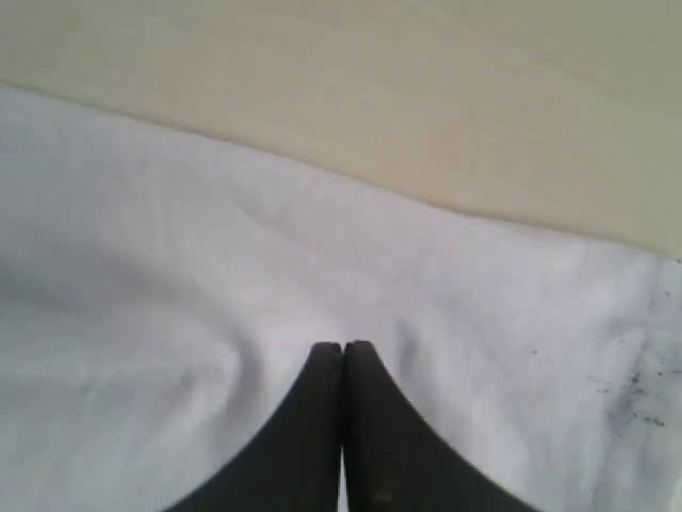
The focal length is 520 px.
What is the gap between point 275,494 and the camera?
6.3 centimetres

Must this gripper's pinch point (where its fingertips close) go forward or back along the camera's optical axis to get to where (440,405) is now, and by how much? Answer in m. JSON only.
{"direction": "forward", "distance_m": 0.046}

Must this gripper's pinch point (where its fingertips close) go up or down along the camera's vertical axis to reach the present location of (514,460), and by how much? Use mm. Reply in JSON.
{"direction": "down", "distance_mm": 36}

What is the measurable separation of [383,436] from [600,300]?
0.391 ft

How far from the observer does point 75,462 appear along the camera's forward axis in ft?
0.55

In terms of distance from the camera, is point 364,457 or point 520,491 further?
point 520,491

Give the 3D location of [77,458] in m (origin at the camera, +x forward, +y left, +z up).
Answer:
(0.167, 0.083, -0.070)

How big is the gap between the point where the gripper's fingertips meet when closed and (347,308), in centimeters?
5.3

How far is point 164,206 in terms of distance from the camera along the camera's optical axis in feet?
0.58

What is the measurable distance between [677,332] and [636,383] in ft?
0.07

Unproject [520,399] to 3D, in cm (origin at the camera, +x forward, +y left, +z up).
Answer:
(16.6, -5.7, -5.1)

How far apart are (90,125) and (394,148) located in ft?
0.34

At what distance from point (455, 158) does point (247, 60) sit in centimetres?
7.9

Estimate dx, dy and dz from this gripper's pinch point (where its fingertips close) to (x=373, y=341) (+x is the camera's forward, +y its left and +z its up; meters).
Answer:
(0.050, -0.009, -0.001)

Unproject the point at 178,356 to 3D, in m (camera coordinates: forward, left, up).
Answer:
(0.170, 0.052, -0.039)

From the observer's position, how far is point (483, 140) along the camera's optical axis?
17.7cm

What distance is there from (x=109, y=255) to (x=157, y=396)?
49mm

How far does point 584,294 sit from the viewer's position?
0.17 metres

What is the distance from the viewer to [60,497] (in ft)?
0.55

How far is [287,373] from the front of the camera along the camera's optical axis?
16.9cm

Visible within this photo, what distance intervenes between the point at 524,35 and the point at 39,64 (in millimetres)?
167

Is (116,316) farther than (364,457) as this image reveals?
Yes

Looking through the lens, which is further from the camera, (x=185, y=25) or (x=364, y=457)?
(x=185, y=25)

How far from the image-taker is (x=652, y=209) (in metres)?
0.17

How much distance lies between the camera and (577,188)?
17.4cm
